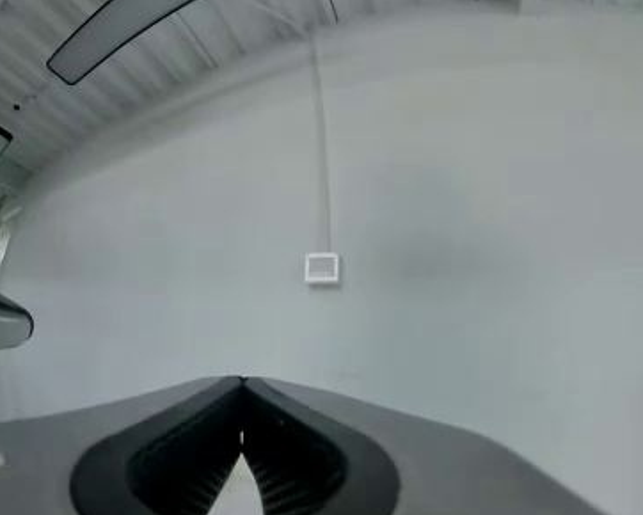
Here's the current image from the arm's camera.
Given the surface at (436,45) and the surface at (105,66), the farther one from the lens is the surface at (105,66).
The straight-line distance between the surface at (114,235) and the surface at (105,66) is 111.2 cm.
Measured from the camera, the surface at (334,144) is 84.3 cm away.
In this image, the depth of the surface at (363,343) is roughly 64.4 cm.
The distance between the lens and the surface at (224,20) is 98.6 cm.
